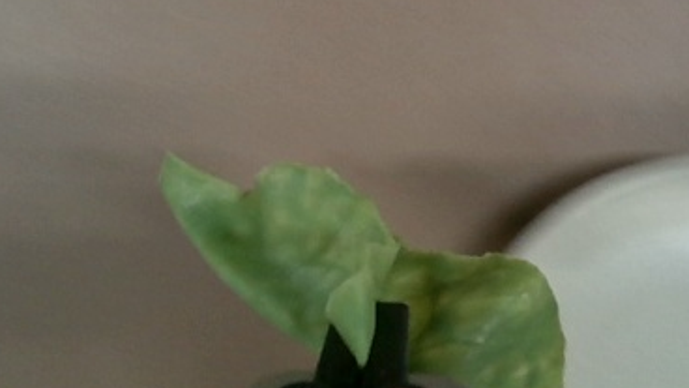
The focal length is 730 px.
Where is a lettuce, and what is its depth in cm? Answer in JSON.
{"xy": [300, 244], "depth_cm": 15.4}
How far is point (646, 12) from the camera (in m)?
0.297
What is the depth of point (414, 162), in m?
0.291
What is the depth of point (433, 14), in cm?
29.0
